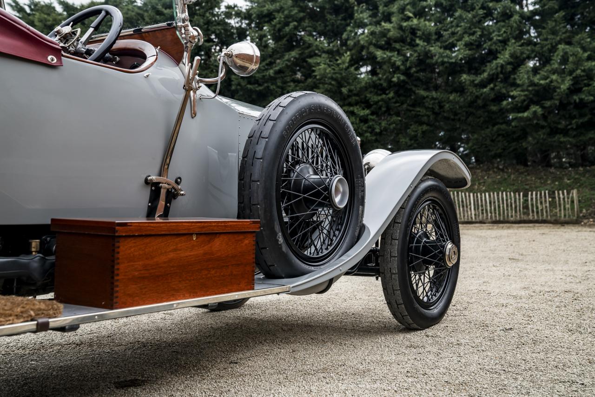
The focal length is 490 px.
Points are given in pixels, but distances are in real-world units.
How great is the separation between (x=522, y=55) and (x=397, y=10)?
5.21 m

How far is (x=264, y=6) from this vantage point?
2092 centimetres

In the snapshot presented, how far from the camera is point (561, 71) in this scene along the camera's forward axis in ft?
52.1

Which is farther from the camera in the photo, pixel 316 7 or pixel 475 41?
pixel 316 7

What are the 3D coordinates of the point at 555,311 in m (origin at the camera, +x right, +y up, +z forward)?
(1.81, -0.79, 3.45)

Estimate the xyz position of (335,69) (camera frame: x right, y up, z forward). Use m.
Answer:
(1.45, 4.91, 18.67)

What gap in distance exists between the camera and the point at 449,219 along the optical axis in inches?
128

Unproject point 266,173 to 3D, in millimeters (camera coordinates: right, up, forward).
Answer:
(-137, 111, 2152)

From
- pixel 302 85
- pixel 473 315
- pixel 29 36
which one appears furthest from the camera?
pixel 302 85

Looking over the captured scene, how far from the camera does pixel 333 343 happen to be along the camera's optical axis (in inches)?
105

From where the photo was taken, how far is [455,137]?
19.1 meters

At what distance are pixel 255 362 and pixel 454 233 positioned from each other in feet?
5.35

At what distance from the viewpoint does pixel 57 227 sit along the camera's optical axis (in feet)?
5.27

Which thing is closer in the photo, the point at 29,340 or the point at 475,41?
the point at 29,340

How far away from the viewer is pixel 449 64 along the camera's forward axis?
18.2m

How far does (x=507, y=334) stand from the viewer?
111 inches

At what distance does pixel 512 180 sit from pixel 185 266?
55.2 feet

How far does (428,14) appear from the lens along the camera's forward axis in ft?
64.5

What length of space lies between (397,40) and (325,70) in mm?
3157

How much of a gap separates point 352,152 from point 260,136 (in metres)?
0.68

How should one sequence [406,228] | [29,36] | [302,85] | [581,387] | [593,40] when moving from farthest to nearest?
1. [302,85]
2. [593,40]
3. [406,228]
4. [581,387]
5. [29,36]

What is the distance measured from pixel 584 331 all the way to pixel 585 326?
0.14 metres

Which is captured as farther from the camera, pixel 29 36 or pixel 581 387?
pixel 581 387
